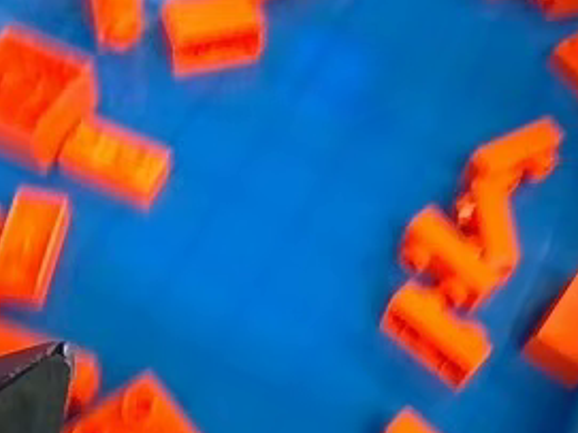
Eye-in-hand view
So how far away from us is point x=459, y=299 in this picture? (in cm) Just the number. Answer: 23.8
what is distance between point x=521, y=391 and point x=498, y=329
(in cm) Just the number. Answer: 2.0
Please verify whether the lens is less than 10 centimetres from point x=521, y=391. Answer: No.
